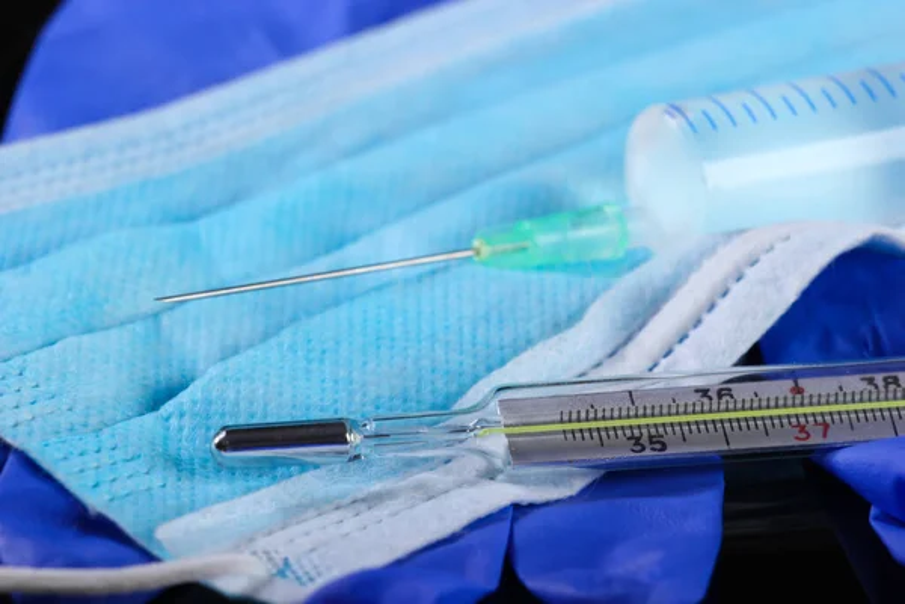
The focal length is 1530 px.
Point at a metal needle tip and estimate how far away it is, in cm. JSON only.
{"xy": [322, 277], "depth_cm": 18.0}
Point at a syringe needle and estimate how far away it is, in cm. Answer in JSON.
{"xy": [501, 249], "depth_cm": 18.2}
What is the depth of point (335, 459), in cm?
16.2
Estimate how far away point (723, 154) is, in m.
0.182
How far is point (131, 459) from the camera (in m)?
0.164
